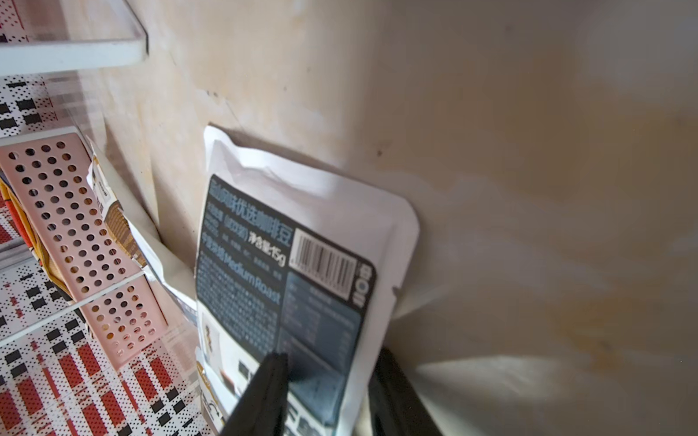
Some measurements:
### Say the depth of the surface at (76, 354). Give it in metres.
0.632 metres or so.

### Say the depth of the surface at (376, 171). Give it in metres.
0.073 metres or so.

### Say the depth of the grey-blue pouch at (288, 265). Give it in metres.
0.091 metres or so.

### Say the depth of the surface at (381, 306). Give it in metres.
0.078 metres or so.

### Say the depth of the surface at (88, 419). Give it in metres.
0.599 metres or so.

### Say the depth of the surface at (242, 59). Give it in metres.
0.089 metres or so.

